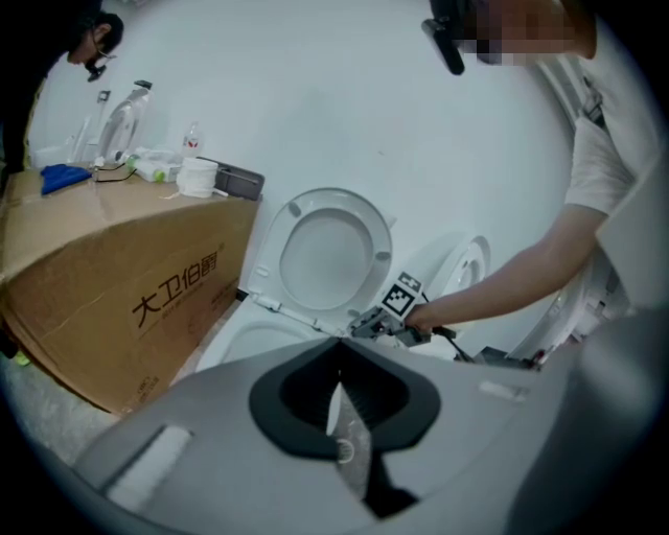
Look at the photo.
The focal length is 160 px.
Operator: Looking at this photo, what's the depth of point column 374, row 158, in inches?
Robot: Close to 23.7 in.
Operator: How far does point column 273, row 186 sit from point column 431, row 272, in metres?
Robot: Best guess: 0.928 m.
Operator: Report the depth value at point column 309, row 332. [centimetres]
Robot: 50.2 cm from the camera.
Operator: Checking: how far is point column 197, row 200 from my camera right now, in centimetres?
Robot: Point column 197, row 200 sits about 33.1 cm away.
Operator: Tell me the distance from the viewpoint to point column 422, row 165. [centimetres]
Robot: Maybe 60.7 cm.
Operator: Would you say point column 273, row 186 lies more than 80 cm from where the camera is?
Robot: Nope.
